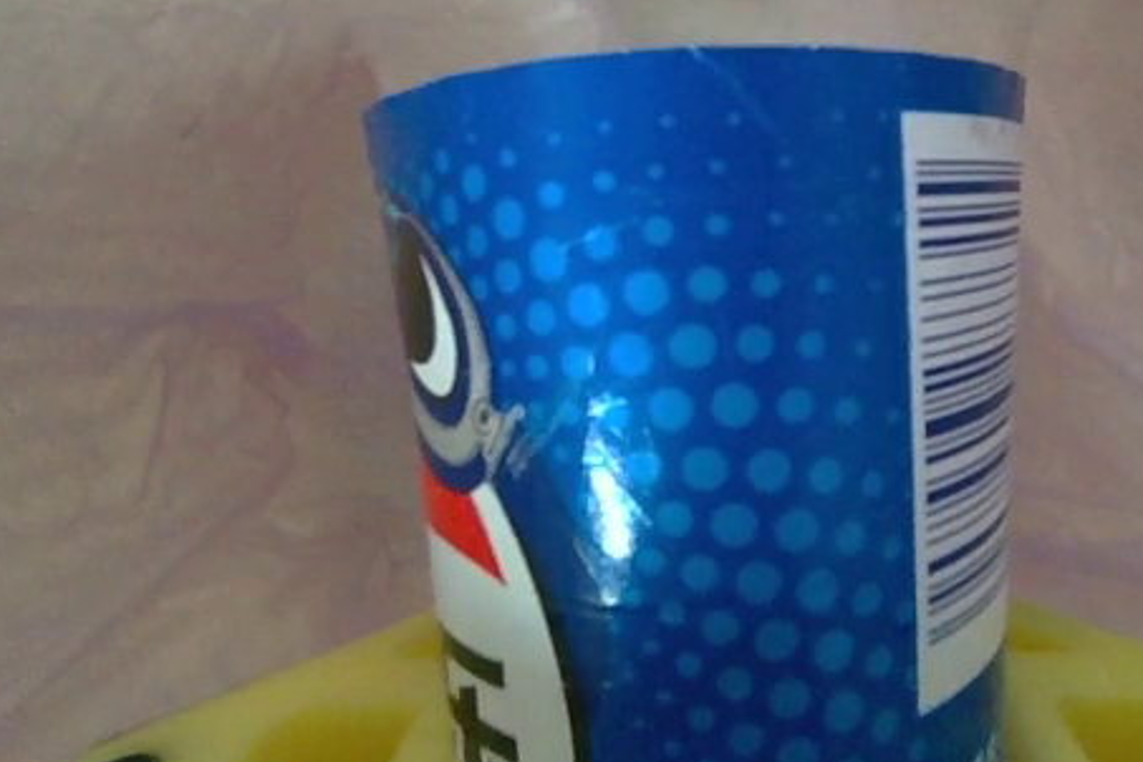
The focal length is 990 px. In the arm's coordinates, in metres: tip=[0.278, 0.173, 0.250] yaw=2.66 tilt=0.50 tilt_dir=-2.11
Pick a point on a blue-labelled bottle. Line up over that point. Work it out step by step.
Blue-labelled bottle: pixel (702, 457)
Where the gripper would land: (739, 641)
Gap right in the picture ~ -0.003 m
Gap up in the picture ~ 0.022 m
Picture right, in the arm's axes = (cos(yaw), sin(yaw)) = (cos(2.66), sin(2.66)) = (-0.886, 0.463)
Picture up, in the arm's axes = (-sin(yaw), cos(yaw)) = (-0.463, -0.886)
Move = gap right * picture right + gap up * picture up = -0.003 * (-0.886, 0.463) + 0.022 * (-0.463, -0.886) = (-0.008, -0.021) m
Goal = tip + move = (0.278, 0.173) + (-0.008, -0.021) = (0.270, 0.152) m
Length of the move = sqrt((-0.008)**2 + (-0.021)**2) = 0.022 m
Lined up to begin with (within 0.02 m)? 0.022 >= 0.02, so no
